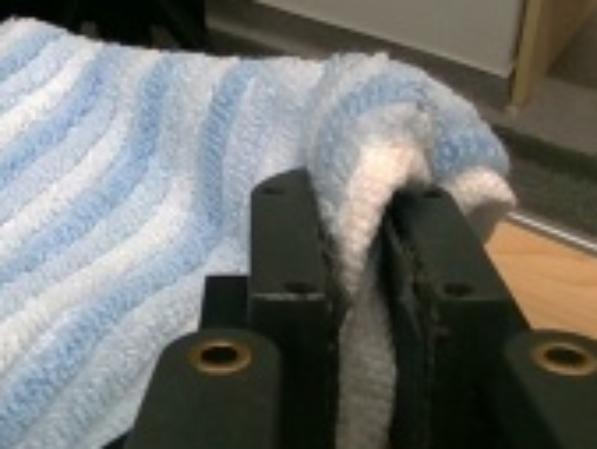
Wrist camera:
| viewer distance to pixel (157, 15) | 1.42 m |
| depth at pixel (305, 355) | 0.08 m |
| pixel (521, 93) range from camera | 1.47 m |
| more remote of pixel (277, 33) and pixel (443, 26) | pixel (277, 33) |
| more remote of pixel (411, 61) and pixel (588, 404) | pixel (411, 61) |
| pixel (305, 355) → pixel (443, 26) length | 1.46 m |
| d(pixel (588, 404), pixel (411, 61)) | 1.53 m |
